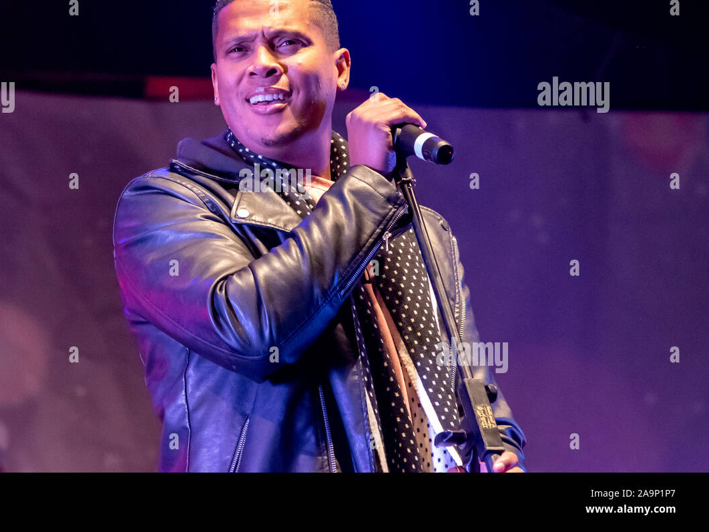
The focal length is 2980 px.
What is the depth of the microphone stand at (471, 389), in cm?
342.7
